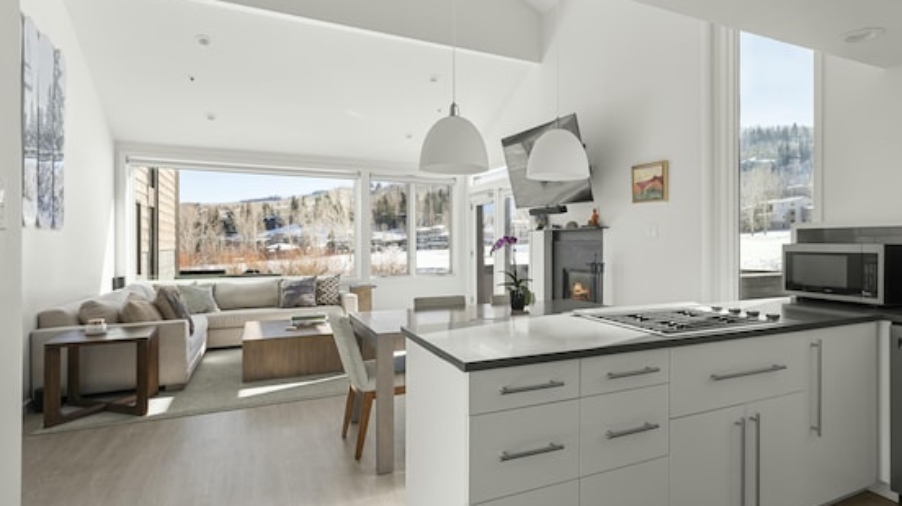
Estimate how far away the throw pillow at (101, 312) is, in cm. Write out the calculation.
Edge pixels: (78, 311), (119, 311)
True span ≈ 31.3 cm
Apparent span = 119 - 78 = 41 px
Focal length ≈ 530 px
Distance from the camera = focal length × true span / apparent span = 530 × 31.3 / 41 = 404.6 cm
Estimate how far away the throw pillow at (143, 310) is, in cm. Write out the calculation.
Edge pixels: (118, 320), (161, 317)
True span ≈ 33.5 cm
Apparent span = √((161 - 118)² + (320 - 317)²) = 43 px
Distance from the camera = focal length × true span / apparent span = 530 × 33.5 / 43 = 412.9 cm
